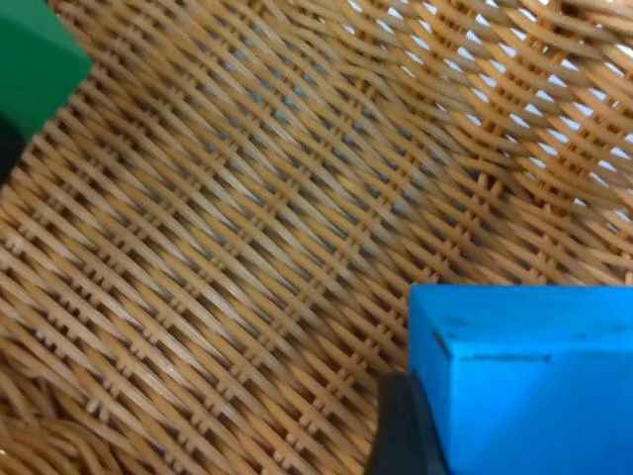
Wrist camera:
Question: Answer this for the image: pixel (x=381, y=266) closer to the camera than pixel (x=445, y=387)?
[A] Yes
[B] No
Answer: [B] No

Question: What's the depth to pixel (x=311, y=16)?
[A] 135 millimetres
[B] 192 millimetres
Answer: [B] 192 millimetres

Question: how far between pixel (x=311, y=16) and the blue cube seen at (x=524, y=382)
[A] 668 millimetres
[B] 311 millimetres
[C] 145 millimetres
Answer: [C] 145 millimetres

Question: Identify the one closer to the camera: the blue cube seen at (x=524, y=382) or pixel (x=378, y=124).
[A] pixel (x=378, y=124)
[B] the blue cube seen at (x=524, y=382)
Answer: [B] the blue cube seen at (x=524, y=382)

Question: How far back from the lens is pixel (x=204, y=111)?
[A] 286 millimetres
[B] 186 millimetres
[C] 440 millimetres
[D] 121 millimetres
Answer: [B] 186 millimetres

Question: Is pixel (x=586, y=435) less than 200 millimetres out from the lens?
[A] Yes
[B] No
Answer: [A] Yes

